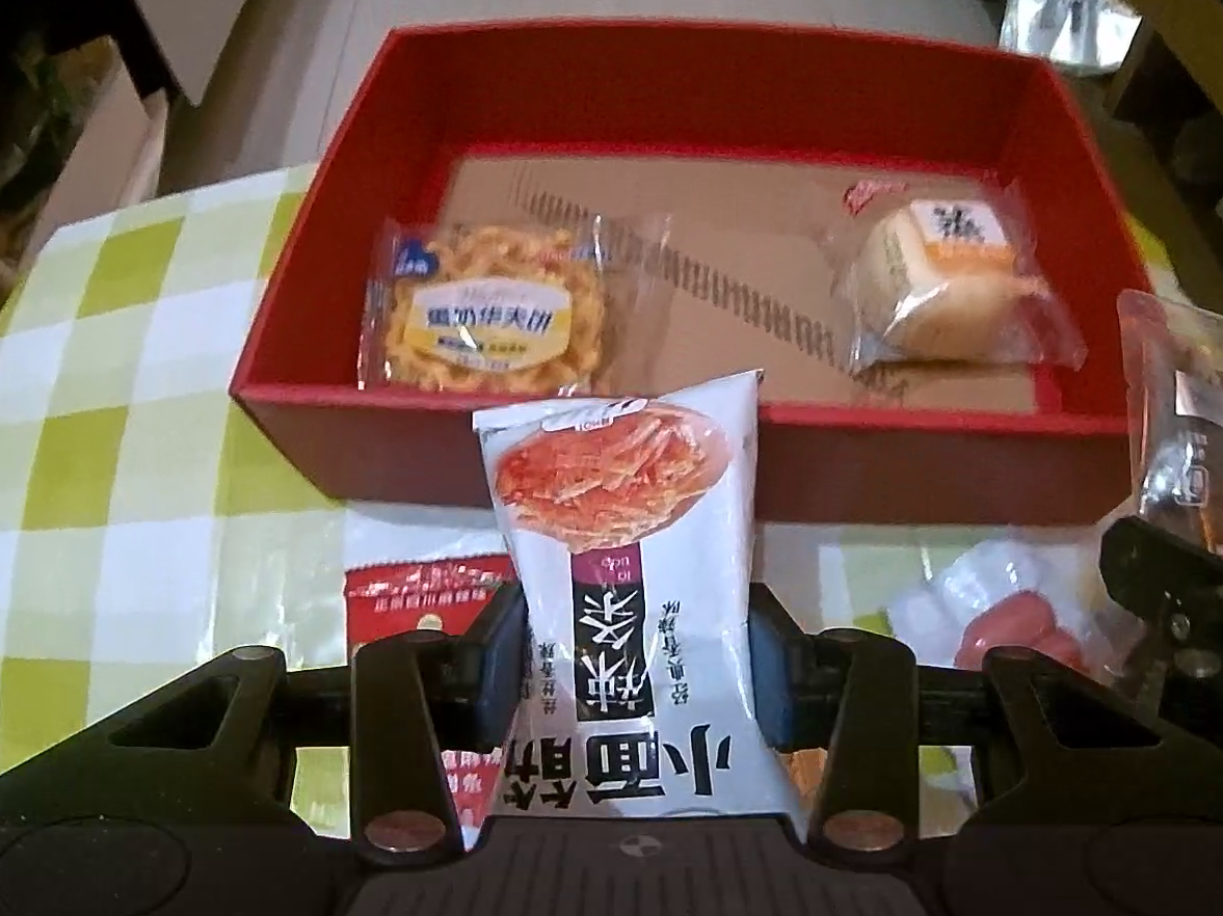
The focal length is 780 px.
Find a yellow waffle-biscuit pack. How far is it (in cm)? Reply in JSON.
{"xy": [497, 314], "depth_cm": 25.4}
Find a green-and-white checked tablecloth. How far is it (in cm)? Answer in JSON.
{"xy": [81, 469], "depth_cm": 26.6}
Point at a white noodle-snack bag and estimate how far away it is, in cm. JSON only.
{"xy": [632, 542], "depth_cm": 14.2}
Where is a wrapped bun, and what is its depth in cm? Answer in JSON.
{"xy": [944, 283], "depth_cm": 24.3}
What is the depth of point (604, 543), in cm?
14.2
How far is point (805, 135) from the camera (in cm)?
32.5
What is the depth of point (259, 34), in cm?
85.4
